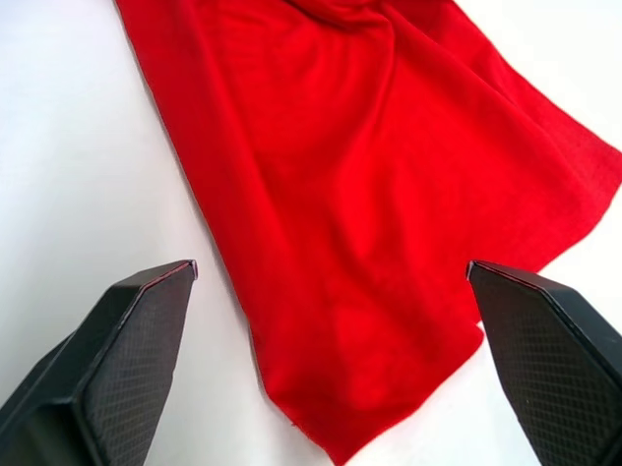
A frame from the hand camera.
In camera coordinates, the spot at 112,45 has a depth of 22 centimetres.
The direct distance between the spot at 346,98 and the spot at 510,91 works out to 13 centimetres.
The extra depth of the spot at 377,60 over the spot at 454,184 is 4 centimetres.
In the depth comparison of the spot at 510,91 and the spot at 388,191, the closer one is the spot at 388,191.
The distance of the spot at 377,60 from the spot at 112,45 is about 17 centimetres.
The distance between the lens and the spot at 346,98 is 24 centimetres.
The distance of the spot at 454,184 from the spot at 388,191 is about 5 centimetres.
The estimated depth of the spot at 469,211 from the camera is 21 centimetres.
